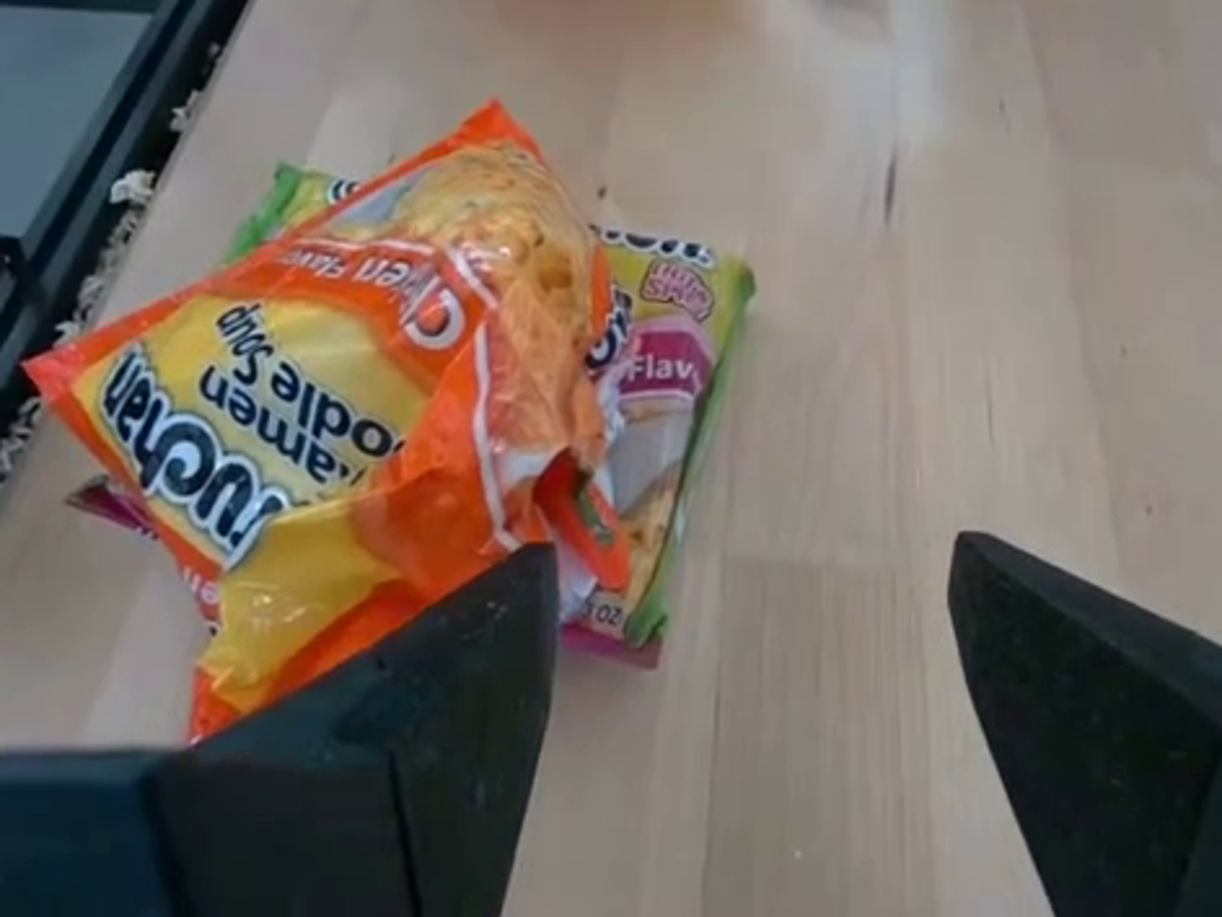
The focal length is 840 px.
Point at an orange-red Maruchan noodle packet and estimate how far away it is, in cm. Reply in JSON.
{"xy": [337, 402], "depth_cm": 12.8}
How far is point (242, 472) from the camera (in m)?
0.133
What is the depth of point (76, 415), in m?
0.154
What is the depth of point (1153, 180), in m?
0.257
